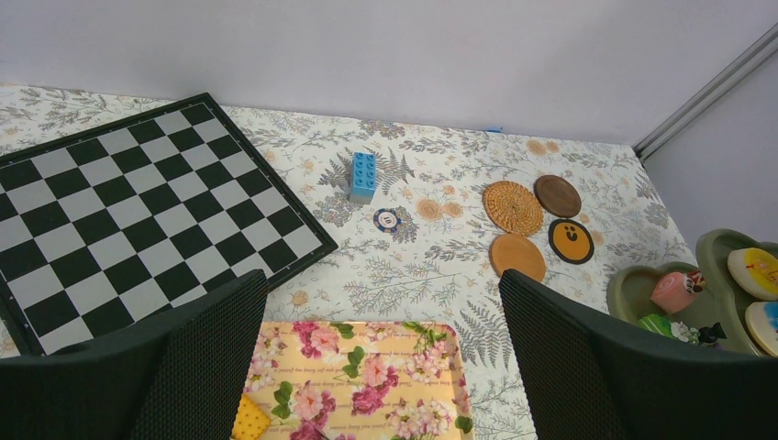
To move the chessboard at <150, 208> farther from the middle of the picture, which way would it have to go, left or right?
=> left
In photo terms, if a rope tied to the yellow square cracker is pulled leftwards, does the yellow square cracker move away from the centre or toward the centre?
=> away from the centre
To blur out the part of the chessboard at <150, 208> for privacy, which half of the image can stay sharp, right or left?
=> right
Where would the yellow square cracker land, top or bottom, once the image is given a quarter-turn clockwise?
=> top
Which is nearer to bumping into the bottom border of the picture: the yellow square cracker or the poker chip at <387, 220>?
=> the yellow square cracker
